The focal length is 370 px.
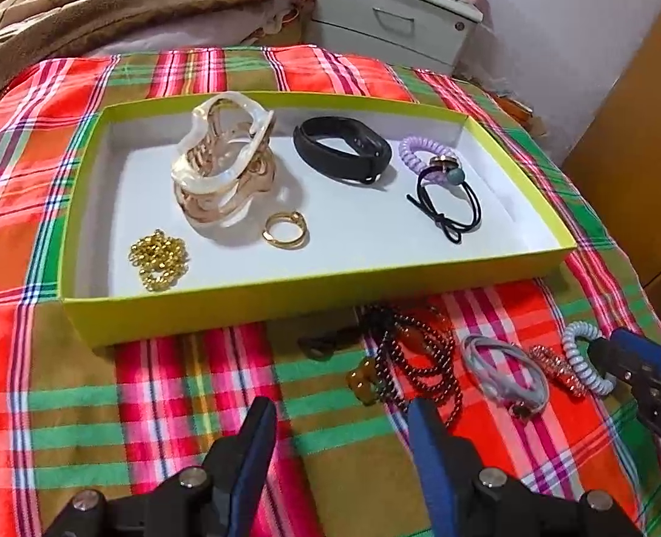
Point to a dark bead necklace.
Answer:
(416, 354)

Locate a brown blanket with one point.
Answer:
[13,44]

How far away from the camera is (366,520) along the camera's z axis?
116 mm

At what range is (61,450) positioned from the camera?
0.10 m

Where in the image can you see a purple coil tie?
[423,145]

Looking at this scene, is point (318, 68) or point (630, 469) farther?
point (318, 68)

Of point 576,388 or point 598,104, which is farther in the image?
point 598,104

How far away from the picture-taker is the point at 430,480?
0.08 metres

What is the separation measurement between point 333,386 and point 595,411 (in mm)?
166

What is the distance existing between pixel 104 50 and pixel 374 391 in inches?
20.99

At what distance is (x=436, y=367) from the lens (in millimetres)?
166

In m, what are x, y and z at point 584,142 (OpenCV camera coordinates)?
(0.972, -0.520, 1.151)

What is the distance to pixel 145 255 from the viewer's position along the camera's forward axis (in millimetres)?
160

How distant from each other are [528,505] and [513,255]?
0.480 feet

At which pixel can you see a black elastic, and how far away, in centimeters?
(447,205), 24.6 centimeters

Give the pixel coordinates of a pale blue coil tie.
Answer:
(579, 361)

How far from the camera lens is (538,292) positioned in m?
0.22

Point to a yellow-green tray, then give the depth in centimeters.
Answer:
[322,290], 15.1 centimeters

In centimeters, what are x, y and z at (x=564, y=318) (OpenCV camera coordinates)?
(15.8, 3.0, 21.5)

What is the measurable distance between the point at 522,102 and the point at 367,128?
124.6 centimetres

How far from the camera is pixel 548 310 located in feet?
0.70

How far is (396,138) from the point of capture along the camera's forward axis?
284 millimetres

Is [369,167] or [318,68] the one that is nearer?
[369,167]
